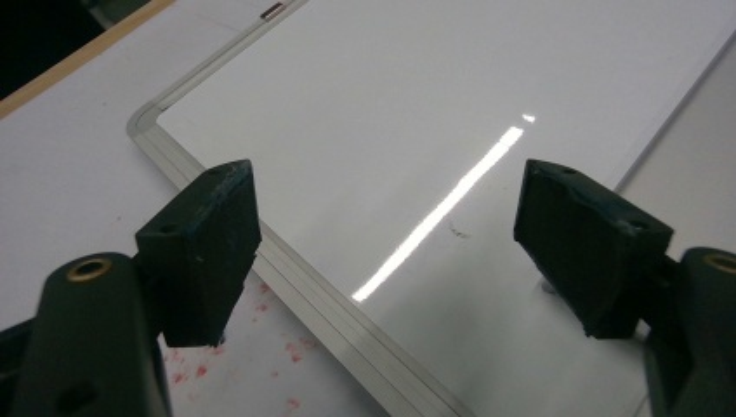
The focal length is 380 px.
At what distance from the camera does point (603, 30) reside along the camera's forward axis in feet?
0.608

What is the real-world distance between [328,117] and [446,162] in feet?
0.233

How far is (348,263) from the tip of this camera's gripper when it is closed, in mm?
51

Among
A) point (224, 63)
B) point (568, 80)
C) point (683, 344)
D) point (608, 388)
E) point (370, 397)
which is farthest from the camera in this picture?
point (224, 63)

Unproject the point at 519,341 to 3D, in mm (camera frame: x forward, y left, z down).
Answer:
(118, -48, 42)

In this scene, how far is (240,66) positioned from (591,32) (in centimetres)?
20.5

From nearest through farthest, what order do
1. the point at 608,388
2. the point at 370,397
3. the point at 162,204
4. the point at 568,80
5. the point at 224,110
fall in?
the point at 608,388 < the point at 370,397 < the point at 568,80 < the point at 162,204 < the point at 224,110

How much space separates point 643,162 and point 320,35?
195 mm

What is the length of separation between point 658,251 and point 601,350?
5.4cm

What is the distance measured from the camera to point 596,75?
0.170m

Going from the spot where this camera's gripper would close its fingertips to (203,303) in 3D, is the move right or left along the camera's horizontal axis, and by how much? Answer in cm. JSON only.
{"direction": "left", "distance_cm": 3.8}

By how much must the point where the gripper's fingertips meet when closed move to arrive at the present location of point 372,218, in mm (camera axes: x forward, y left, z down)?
(51, 3, 8)

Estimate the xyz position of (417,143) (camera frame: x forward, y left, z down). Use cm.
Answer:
(17.5, -2.3, -3.0)

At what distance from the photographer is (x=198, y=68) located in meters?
0.252

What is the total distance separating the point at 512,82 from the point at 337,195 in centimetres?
10.1

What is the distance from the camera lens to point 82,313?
6.0 centimetres

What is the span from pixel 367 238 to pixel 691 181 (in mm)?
119

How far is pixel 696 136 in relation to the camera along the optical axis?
141 millimetres

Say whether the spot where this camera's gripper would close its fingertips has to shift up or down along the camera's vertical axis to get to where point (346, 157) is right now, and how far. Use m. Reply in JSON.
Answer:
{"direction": "up", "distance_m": 0.020}

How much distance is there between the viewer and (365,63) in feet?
0.715

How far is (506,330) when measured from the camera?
0.397ft

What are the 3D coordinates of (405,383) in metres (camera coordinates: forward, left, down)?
(0.119, -0.012, 0.055)

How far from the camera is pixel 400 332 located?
0.129 metres

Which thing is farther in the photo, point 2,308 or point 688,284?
point 2,308

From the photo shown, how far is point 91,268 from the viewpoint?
7.2 centimetres

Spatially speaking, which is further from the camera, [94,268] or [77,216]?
[77,216]

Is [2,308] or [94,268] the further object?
[2,308]
